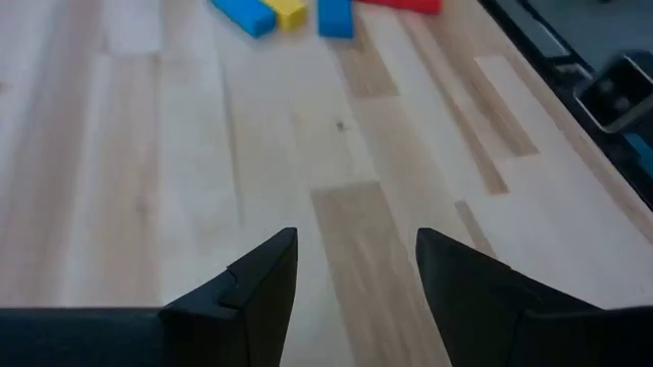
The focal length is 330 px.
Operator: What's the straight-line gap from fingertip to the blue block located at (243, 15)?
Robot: Roughly 24.3 cm
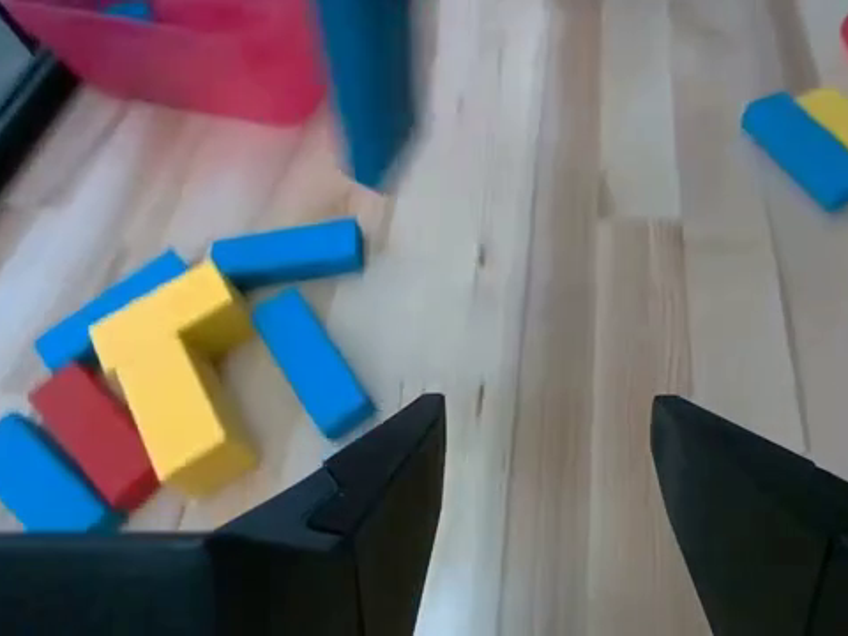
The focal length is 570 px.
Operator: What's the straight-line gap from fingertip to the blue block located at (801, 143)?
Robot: Roughly 27.1 cm
